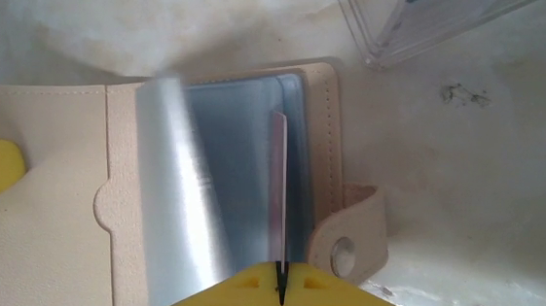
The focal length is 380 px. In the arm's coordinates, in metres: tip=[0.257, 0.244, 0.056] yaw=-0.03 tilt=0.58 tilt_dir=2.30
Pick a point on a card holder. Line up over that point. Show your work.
Card holder: pixel (57, 257)
Going straight down, the gripper lands at: (337, 234)
Error right in the picture ~ -0.111 m
Error up in the picture ~ -0.015 m
Picture right, in the arm's axes = (cos(yaw), sin(yaw)) = (cos(-0.03), sin(-0.03)) = (1.000, -0.030)
Picture up, in the arm's axes = (-sin(yaw), cos(yaw)) = (0.030, 1.000)
Move = error right * picture right + error up * picture up = -0.111 * (1.000, -0.030) + (-0.015) * (0.030, 1.000) = (-0.111, -0.012) m
Goal = tip + move = (0.257, 0.244) + (-0.111, -0.012) = (0.146, 0.232) m
Length of the move = sqrt((-0.111)**2 + (-0.012)**2) = 0.112 m
Lined up to begin with (within 0.02 m)? 0.112 >= 0.02, so no
